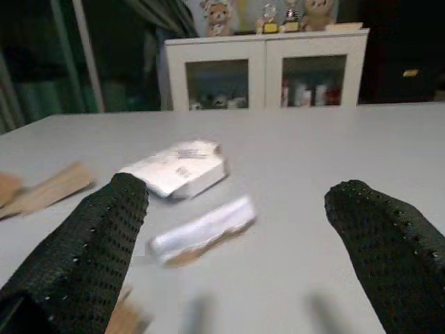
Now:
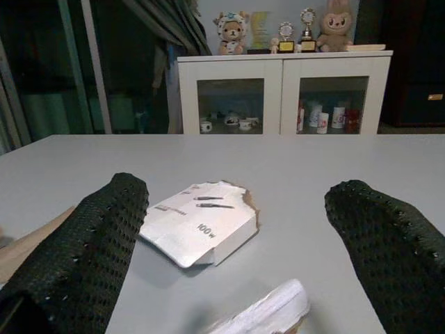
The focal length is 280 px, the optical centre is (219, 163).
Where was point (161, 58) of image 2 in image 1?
[151, 42]
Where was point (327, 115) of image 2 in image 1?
[309, 93]
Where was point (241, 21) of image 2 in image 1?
[226, 3]
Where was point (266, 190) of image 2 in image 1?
[239, 149]
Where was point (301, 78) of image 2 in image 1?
[283, 58]
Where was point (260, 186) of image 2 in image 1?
[234, 147]
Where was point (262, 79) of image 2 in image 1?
[247, 60]
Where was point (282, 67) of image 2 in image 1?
[265, 48]
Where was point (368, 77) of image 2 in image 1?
[346, 55]
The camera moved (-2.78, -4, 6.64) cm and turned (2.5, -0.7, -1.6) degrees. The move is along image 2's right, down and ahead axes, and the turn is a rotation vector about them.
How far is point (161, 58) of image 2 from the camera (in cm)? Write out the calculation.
Same point in image 1: (151, 42)
Lens distortion: small
Corrected for the turn = (151, 42) rotated by (-2.5, 0.7, 1.6) degrees = (159, 55)
Shift in y = 55 - 58 = -3 px, too small to triangulate
Estimated depth ~ 132.7 cm
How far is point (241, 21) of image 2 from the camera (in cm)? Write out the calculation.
Same point in image 1: (226, 3)
Lens distortion: small
Corrected for the turn = (226, 3) rotated by (-2.5, 0.7, 1.6) degrees = (233, 19)
Shift in x = 233 - 241 = -8 px, too small to triangulate
Estimated depth ~ 113.0 cm
